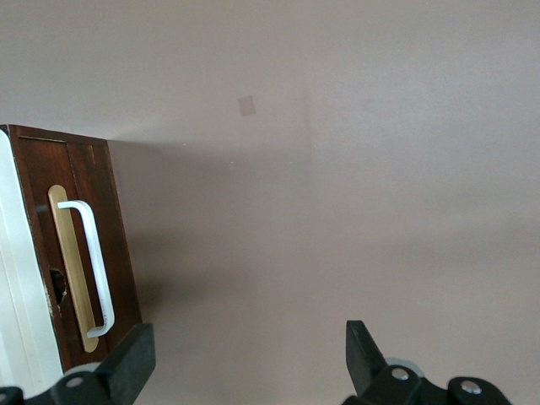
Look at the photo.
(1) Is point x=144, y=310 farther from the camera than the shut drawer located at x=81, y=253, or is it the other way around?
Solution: Looks like point x=144, y=310.
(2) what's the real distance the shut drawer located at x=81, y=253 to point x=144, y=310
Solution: I get 21.6 centimetres.
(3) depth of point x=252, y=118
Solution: Approximately 52.9 centimetres.
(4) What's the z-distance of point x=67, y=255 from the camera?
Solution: Its depth is about 37.9 centimetres.
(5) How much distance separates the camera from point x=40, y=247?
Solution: Depth: 34.4 centimetres.
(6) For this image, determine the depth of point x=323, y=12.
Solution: The depth is 50.6 centimetres.
